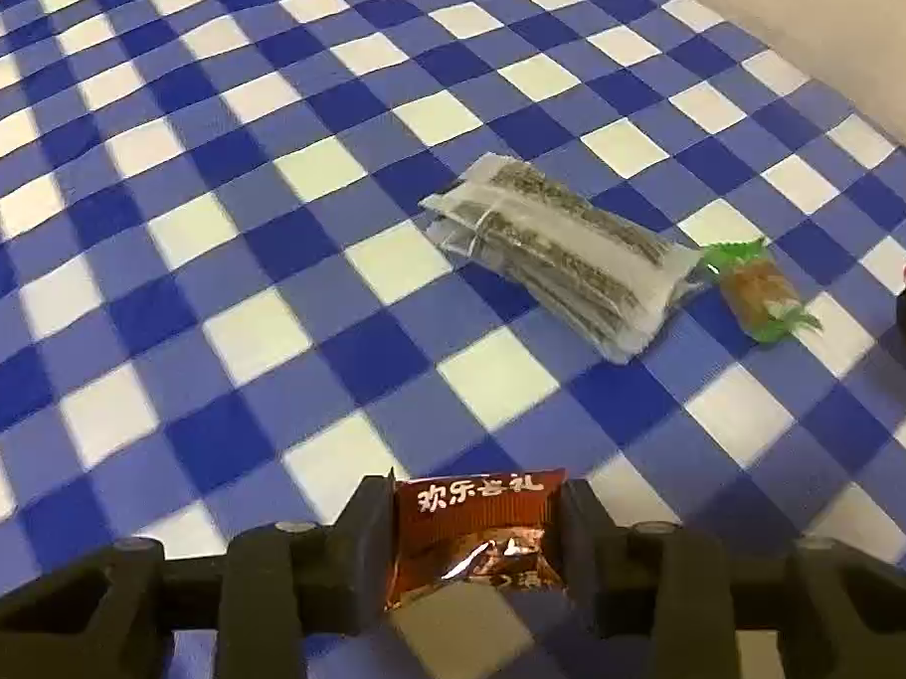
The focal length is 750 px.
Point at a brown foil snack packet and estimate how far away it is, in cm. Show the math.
Location: (477, 527)
Opposite edges: (471, 478), (479, 582)
Apparent size = √((479 - 471)² + (582 - 478)²) = 104 px
True size ≈ 2.1 cm
Depth = focal length · true size / apparent size = 750 · 2.1 / 104 = 15.1 cm
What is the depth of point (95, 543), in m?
0.184
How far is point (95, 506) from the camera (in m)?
0.191
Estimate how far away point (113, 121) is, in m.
0.286
